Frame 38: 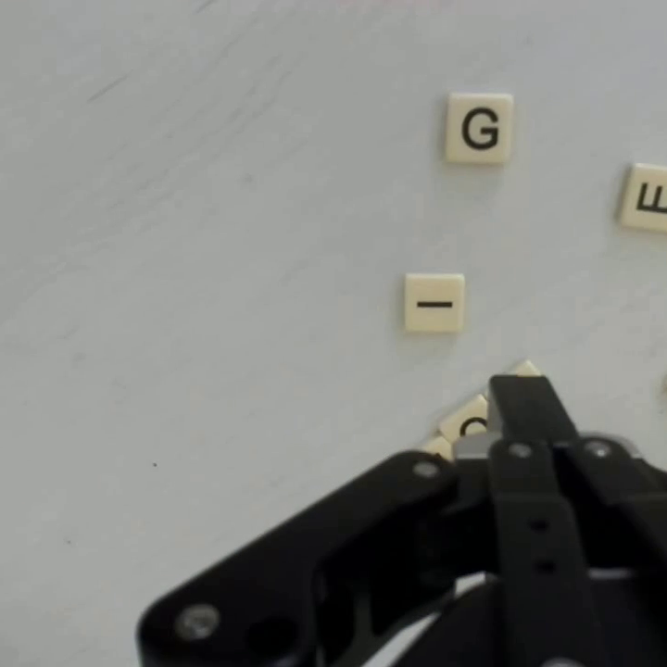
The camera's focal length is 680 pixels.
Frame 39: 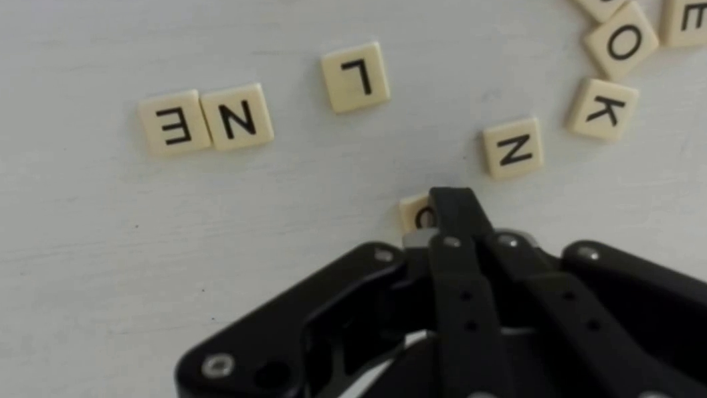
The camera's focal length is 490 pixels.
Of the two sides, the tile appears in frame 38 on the right.
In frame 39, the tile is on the left.
